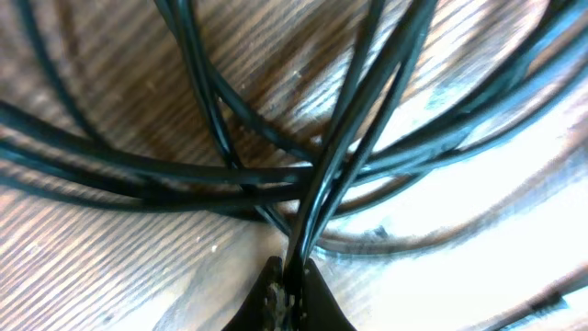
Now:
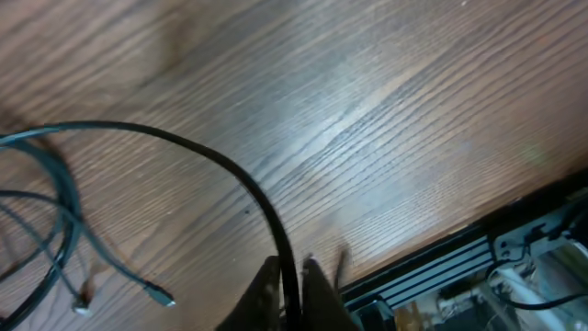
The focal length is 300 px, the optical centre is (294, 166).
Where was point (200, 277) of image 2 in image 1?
out of view
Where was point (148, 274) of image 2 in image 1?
out of view
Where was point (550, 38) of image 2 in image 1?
out of view
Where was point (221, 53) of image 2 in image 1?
out of view
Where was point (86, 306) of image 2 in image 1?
out of view
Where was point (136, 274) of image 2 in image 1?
out of view
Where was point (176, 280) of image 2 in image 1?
out of view
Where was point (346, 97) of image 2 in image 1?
out of view
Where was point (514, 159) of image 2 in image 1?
out of view
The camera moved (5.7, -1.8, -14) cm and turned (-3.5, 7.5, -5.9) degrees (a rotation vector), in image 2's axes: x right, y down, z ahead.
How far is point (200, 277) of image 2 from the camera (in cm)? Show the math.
In image 1: out of view, so can't triangulate
Estimated depth ≈ 29.8 cm
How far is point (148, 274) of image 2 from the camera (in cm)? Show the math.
In image 1: out of view, so can't triangulate
Estimated depth ≈ 28.3 cm
